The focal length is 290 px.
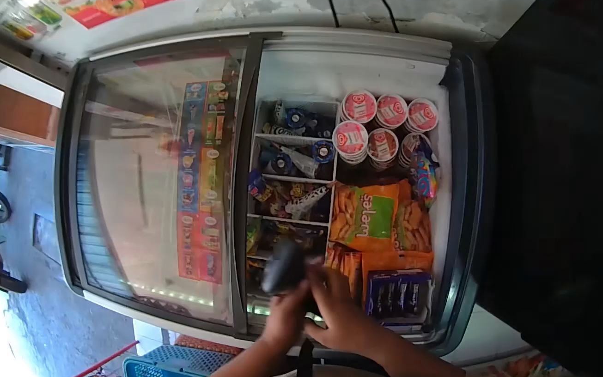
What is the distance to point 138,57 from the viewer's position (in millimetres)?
621

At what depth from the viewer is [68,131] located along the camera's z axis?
21.30 inches

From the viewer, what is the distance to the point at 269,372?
381 mm

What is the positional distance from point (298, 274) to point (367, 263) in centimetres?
24.1

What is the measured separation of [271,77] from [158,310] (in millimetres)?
604

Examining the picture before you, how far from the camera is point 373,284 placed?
1.799 feet

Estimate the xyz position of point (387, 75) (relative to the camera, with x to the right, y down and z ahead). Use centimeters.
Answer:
(18.6, -24.1, 55.7)

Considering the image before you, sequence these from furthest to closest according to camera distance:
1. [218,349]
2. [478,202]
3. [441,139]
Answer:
[218,349] > [441,139] > [478,202]

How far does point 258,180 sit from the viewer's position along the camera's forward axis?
2.122ft

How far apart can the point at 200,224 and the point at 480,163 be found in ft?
1.799

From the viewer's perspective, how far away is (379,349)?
34.3cm

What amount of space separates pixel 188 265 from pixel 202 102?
12.63 inches

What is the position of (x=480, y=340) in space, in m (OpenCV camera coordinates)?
(0.898, 0.765, 1.065)

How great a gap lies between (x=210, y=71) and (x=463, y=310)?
0.951 metres

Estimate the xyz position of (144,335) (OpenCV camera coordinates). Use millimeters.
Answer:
(-924, 880, 1332)

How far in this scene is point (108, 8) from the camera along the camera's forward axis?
1.302 ft

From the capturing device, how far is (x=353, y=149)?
1.939 ft

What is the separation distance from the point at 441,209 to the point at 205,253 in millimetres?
485

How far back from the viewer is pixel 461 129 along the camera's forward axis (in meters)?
0.484

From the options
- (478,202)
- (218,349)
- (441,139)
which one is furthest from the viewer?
(218,349)

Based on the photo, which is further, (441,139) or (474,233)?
(441,139)

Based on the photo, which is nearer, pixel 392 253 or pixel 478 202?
pixel 478 202
